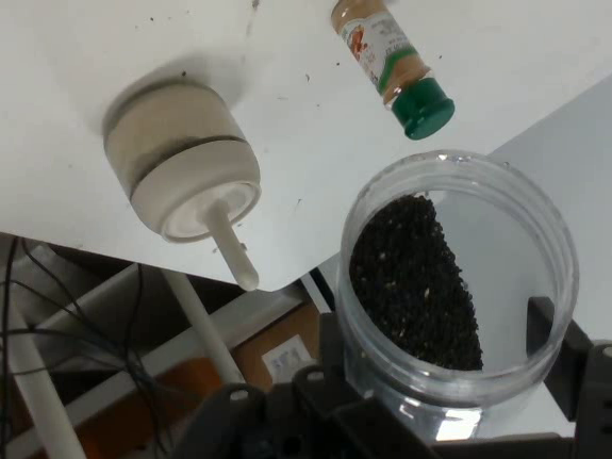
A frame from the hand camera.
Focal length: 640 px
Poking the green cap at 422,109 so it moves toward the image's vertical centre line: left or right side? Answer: right
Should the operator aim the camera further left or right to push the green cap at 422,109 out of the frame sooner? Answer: left
